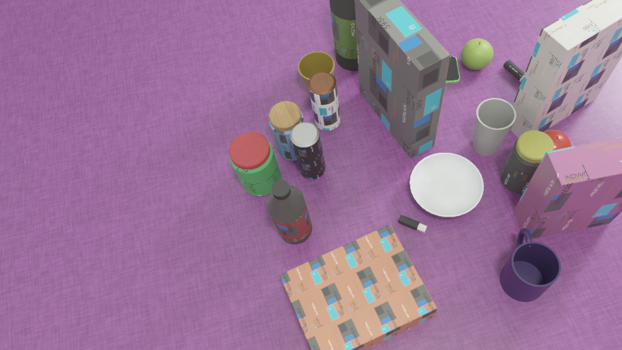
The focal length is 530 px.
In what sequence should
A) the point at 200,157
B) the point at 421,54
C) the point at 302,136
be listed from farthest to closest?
the point at 200,157 → the point at 302,136 → the point at 421,54

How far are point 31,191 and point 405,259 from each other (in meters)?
0.787

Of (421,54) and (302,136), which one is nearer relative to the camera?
(421,54)

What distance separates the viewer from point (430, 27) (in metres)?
1.192

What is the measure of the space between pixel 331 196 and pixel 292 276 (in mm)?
197

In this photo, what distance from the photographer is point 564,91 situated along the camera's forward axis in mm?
921

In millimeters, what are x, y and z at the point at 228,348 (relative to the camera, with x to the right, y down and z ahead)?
(-142, 299, 911)

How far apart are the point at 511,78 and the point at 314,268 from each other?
0.588 m

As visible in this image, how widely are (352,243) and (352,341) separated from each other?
164mm

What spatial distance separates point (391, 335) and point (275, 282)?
0.226m

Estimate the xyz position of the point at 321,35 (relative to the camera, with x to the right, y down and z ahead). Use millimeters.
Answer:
(25, -322, 1217)

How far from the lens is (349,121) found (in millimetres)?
1099

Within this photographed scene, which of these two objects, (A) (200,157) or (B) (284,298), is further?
(A) (200,157)

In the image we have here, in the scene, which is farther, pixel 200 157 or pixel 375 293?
pixel 200 157

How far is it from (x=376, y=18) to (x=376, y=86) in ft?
0.583

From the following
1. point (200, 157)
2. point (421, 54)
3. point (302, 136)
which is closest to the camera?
point (421, 54)

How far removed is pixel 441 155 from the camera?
1.004 m

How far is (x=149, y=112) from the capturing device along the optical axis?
3.836 feet

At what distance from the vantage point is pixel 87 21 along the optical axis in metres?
1.327

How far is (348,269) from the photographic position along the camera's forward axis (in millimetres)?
889

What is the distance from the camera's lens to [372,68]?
0.987 metres

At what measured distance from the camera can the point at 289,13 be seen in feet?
4.137

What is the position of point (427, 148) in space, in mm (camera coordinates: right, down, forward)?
(231, -52, 1044)
